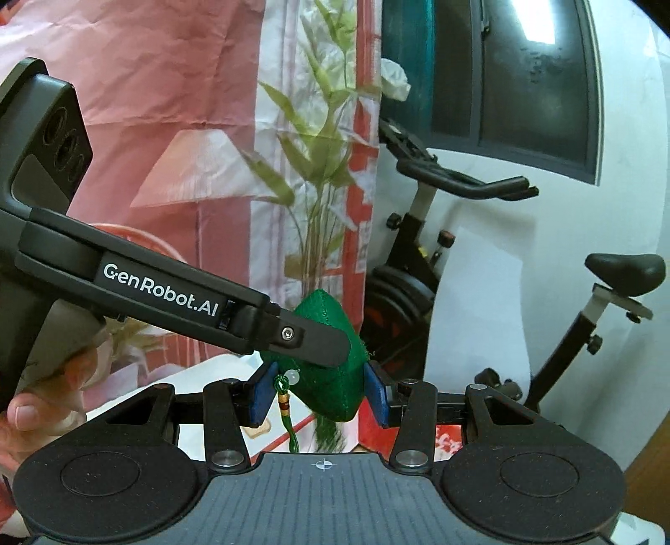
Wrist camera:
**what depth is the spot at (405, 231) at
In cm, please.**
89.0

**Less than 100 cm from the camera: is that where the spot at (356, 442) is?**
yes

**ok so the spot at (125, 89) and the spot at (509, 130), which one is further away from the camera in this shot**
spot at (509, 130)

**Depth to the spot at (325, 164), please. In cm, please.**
64.4

